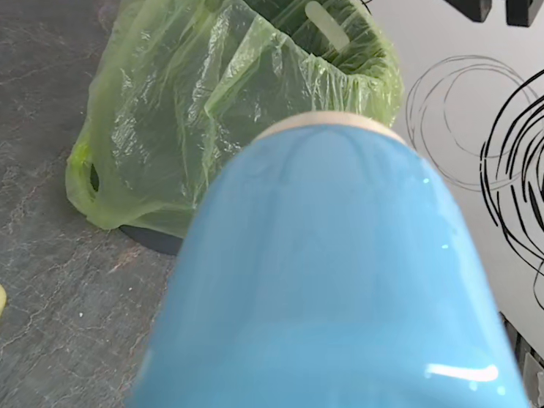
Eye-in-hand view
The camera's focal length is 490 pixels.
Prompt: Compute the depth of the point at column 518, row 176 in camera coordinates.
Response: Roughly 27.5 inches.

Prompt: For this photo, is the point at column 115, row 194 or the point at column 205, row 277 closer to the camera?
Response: The point at column 205, row 277.

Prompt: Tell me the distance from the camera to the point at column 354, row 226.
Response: Roughly 3.0 inches.

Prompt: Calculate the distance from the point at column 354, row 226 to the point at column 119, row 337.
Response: Roughly 14.8 inches.

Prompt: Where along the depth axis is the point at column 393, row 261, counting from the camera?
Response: Roughly 2.8 inches.

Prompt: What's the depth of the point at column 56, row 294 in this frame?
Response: Roughly 16.1 inches.

